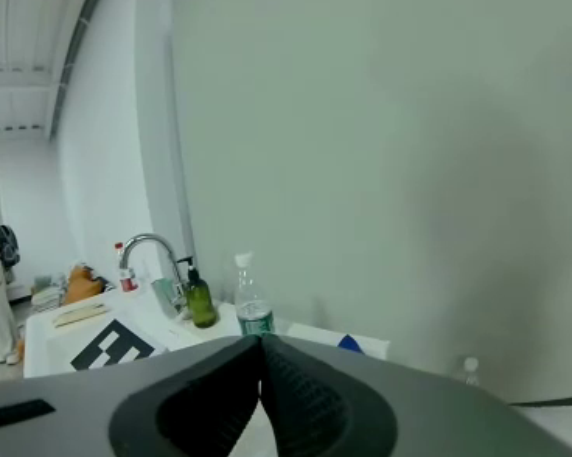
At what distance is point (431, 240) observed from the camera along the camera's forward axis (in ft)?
1.587

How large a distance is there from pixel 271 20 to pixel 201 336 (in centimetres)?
91.9

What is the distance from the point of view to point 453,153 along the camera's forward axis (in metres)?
0.426

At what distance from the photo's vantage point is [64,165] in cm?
221.9

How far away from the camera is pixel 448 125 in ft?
1.370

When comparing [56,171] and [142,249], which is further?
[56,171]

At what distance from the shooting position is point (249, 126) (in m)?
0.683

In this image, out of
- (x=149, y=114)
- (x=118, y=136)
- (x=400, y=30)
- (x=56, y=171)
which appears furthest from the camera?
(x=56, y=171)

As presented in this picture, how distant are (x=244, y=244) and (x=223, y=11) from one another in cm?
85.7

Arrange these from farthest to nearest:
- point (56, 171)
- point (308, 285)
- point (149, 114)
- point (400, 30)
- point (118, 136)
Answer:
point (56, 171), point (118, 136), point (149, 114), point (308, 285), point (400, 30)

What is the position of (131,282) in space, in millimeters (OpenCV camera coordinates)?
(-641, 232, 851)

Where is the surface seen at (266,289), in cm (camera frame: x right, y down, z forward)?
(-6.3, 20.6, 77.4)

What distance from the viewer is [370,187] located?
1.751 feet

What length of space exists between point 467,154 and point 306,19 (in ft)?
1.721

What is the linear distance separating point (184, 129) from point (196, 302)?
69.5cm

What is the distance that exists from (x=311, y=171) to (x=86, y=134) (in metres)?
1.784

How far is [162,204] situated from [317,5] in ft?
2.832

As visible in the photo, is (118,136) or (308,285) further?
(118,136)

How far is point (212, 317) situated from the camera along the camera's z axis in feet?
1.912

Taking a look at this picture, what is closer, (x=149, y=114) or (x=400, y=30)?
(x=400, y=30)

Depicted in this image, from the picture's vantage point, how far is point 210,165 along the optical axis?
812mm

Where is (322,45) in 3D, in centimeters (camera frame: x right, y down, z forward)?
(10.4, -46.5, 51.0)

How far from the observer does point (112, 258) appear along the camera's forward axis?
4.287 feet
